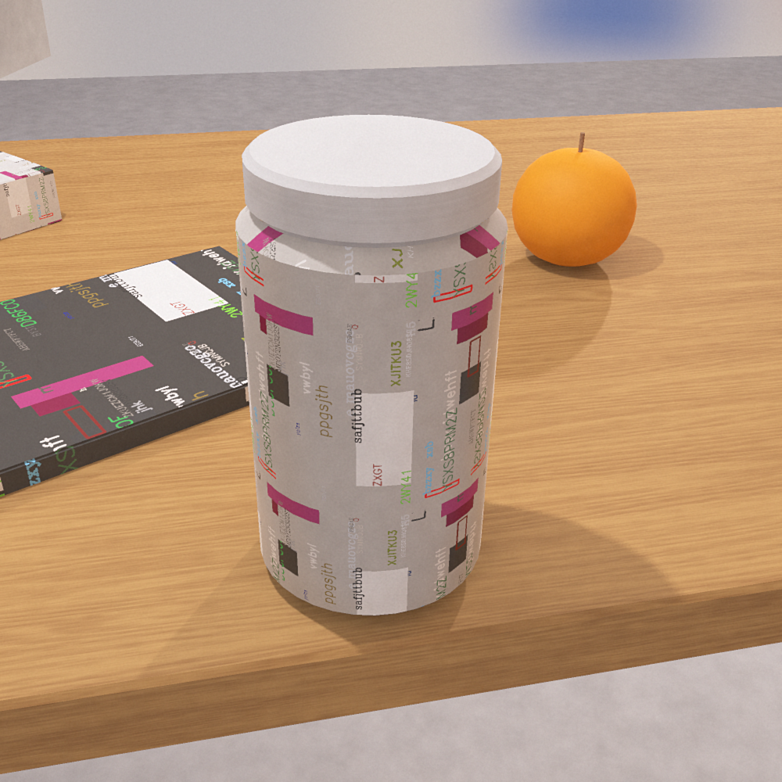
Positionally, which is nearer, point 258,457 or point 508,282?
point 258,457

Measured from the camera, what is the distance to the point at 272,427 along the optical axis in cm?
25.2

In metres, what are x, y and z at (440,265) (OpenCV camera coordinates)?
(0.012, -0.030, 0.220)

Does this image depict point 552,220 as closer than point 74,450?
No

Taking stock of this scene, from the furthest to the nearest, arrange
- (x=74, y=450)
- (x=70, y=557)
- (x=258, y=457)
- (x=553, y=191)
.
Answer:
1. (x=553, y=191)
2. (x=74, y=450)
3. (x=70, y=557)
4. (x=258, y=457)

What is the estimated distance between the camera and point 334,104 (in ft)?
13.98

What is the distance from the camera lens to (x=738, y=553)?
309 mm

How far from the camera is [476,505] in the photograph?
10.87 inches

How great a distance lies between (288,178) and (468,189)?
0.140 feet

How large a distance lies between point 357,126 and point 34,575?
0.17 m

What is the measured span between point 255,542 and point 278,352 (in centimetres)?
9.7

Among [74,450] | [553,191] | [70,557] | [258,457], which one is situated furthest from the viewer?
[553,191]

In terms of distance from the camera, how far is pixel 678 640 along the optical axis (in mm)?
299

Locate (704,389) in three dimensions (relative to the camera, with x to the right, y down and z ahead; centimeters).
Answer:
(13.8, -0.1, 40.0)

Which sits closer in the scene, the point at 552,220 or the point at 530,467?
the point at 530,467

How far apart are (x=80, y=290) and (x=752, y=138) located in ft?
1.82

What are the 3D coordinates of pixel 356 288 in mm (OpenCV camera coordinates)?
(-8, -25, 217)

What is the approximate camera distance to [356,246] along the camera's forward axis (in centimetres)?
21.7

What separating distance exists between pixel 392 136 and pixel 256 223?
0.147 ft

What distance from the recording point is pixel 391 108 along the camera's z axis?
4.21m

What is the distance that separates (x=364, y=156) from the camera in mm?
229

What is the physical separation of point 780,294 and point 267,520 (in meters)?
0.34

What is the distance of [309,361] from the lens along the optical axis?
0.23 metres
